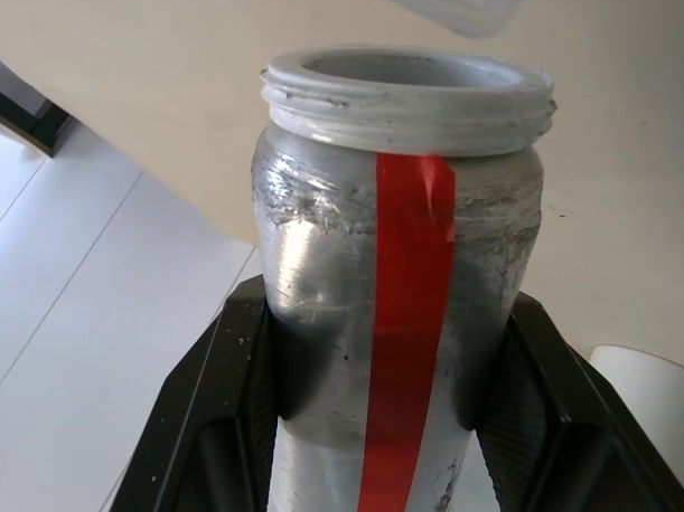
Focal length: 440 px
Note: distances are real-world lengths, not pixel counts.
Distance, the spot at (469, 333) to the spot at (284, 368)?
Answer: About 1.2 in
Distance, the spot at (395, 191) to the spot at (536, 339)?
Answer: About 1.3 in
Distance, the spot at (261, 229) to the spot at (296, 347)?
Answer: About 0.7 in
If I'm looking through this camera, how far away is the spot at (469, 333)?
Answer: About 2.6 in
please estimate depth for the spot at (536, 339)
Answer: About 2.7 in
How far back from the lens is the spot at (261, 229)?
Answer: About 2.7 in
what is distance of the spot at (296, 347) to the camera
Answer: About 2.7 in
